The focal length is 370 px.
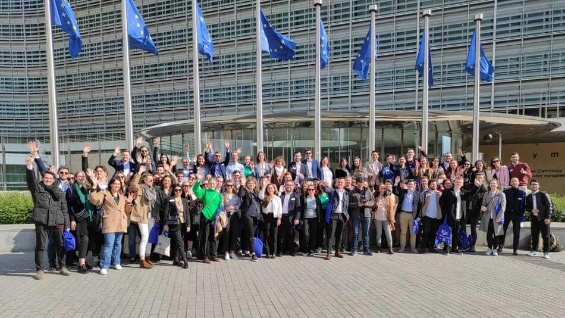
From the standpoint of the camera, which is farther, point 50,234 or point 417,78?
point 417,78

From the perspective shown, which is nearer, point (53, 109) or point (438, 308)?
point (438, 308)

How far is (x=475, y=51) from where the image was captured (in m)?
16.4

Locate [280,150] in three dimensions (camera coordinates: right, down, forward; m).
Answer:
(-0.13, -0.55, 23.27)

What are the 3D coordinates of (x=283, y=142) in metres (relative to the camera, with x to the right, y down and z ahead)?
(0.09, -1.07, 23.00)

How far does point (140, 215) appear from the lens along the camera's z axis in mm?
7316

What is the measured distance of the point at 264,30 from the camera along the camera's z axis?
14.6 metres

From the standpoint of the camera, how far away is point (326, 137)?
72.8 ft

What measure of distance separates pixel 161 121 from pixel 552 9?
109ft

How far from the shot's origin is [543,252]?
8.87 meters

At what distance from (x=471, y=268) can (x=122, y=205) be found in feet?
23.5

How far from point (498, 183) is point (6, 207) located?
12.7 meters

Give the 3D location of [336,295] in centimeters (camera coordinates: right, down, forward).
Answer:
(85, 214, 574)

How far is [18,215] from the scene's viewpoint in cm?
966

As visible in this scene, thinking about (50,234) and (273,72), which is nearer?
(50,234)

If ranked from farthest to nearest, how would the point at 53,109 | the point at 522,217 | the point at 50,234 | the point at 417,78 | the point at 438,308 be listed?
the point at 417,78, the point at 53,109, the point at 522,217, the point at 50,234, the point at 438,308

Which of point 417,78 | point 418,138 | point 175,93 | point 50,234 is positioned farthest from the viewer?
point 175,93

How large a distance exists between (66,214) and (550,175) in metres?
34.0

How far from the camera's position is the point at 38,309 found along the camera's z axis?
5.08 meters

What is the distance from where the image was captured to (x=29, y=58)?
40406mm

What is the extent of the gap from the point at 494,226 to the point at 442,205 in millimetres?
1302

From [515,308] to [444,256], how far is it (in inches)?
132

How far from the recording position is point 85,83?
128ft
